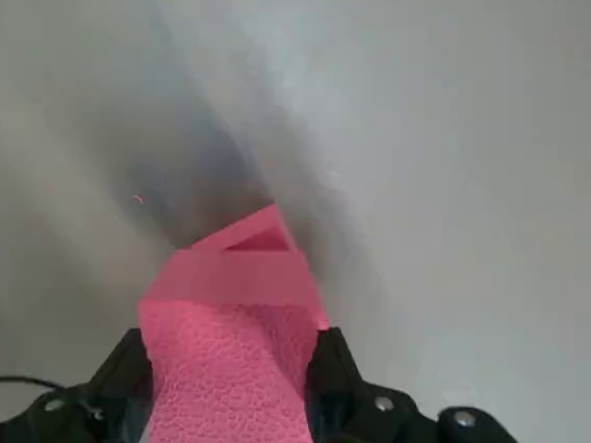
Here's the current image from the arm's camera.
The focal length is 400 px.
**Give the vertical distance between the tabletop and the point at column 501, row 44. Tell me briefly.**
It's 0.0 cm up.

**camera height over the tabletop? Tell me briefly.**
It's 24.6 cm up.

